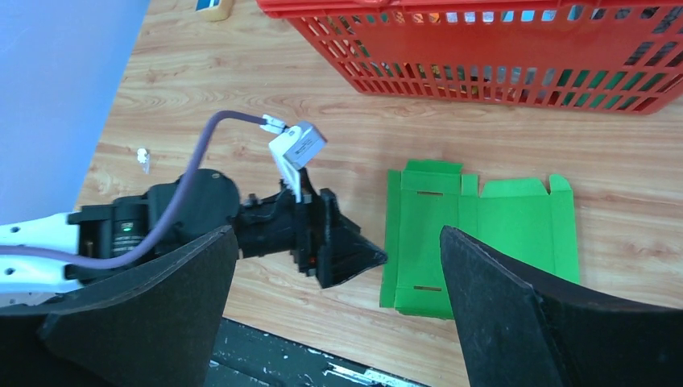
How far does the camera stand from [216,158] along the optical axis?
24.97 inches

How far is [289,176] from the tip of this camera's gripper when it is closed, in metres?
0.190

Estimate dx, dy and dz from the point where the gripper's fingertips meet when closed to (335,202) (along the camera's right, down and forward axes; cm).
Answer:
(0.4, -0.8, 17.3)

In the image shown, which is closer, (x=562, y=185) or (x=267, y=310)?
(x=562, y=185)

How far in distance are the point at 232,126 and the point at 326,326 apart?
0.391 meters

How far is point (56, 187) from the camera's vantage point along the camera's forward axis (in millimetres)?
759

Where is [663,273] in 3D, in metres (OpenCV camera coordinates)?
(0.343, 0.087, 0.361)

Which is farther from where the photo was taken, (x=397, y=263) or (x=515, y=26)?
(x=397, y=263)

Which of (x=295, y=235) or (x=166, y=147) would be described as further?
(x=166, y=147)

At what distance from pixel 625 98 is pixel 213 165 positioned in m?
0.601

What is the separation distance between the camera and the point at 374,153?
1.707ft

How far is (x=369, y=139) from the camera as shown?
530 millimetres

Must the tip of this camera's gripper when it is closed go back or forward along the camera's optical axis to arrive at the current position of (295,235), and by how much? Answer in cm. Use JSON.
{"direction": "forward", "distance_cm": 19.0}

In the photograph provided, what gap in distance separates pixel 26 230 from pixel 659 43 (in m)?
0.535

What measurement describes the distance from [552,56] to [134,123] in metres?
0.774

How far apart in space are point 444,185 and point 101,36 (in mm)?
860

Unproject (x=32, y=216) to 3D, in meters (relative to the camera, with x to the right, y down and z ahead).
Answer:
(-0.647, 0.053, 0.725)

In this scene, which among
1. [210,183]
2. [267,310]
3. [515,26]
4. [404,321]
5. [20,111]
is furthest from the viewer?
[20,111]

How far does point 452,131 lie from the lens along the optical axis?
1.591 feet

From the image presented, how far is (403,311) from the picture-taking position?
16.61 inches

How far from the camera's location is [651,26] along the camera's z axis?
26.1 cm

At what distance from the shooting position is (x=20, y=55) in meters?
0.680

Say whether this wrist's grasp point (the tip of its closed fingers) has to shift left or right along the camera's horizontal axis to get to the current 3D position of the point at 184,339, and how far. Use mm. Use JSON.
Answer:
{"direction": "left", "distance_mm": 38}

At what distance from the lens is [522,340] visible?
0.079 metres

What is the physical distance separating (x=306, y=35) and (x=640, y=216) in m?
0.431

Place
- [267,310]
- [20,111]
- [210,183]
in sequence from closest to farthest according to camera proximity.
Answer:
[210,183] < [267,310] < [20,111]

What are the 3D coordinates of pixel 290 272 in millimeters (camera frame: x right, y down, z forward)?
(-71, 122, 519)
